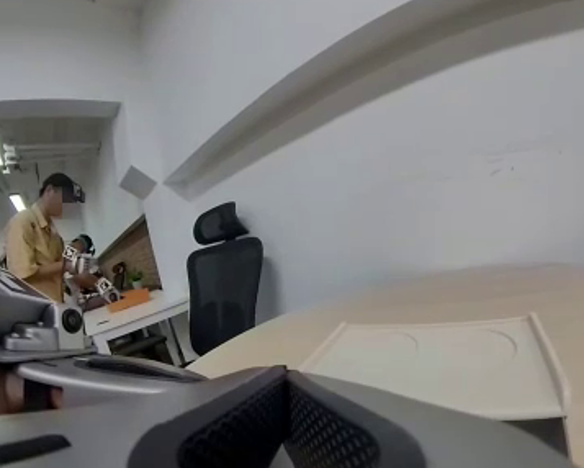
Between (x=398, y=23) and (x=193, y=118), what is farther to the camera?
(x=193, y=118)

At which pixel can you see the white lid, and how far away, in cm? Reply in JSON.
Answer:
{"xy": [442, 362], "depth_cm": 20.9}

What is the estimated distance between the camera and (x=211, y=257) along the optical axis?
3.943 feet

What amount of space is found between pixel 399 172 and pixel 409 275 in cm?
33.2

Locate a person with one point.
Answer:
[41, 236]

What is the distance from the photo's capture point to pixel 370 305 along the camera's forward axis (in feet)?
2.046

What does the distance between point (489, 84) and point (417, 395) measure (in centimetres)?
77.7

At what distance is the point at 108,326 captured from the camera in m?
0.945

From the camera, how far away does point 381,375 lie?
221 millimetres

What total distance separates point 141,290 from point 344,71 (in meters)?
1.547

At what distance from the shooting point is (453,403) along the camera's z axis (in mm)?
155

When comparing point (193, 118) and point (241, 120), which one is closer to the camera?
point (241, 120)

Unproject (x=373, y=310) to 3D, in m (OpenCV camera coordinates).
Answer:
(0.203, 0.188, 0.581)

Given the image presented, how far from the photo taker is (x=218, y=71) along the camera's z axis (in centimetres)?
94.9

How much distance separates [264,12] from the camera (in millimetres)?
748

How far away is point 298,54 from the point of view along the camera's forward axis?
700 millimetres

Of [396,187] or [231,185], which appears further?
[231,185]

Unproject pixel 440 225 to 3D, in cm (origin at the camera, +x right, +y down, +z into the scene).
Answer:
(44.5, -2.8, 67.8)

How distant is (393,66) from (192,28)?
1070mm
